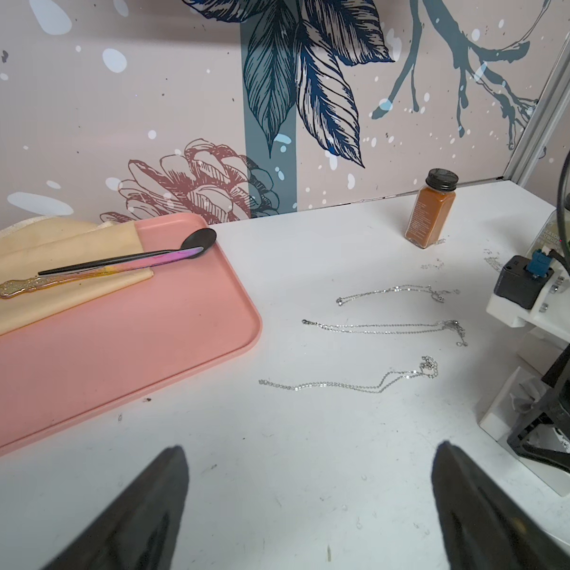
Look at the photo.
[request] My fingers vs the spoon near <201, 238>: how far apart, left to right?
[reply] 0.147 m to the left
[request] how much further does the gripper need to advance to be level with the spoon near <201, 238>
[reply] 0.356 m
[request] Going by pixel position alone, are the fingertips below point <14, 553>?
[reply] no
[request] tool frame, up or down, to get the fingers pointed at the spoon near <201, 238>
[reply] down
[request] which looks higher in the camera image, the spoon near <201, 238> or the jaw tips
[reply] the spoon near <201, 238>
